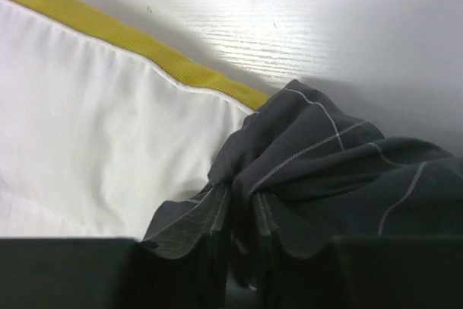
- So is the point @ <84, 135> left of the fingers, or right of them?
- left
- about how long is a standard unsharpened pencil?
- it's about 19 cm long, or roughly 7.5 inches.
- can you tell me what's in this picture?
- a dark cloth with thin pale lines is bunched up by the gripper, next to white fabric with a mustard yellow edge on a pale, shiny surface.
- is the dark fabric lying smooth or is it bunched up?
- bunched up and wrinkled
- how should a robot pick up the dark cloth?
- pinch a raised fold gently and lift slowly so it doesn't drag the white fabric along.
